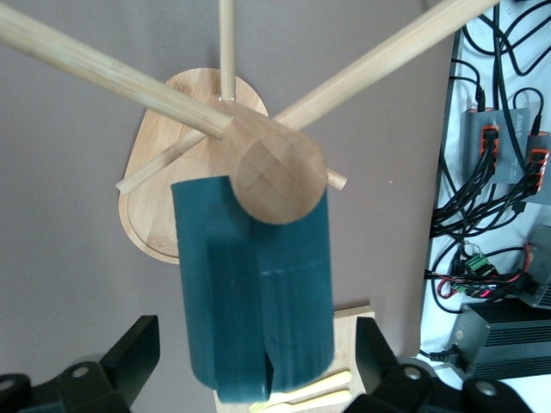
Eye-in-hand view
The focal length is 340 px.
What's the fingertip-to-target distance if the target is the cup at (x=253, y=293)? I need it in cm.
5.2cm from the fingertips.
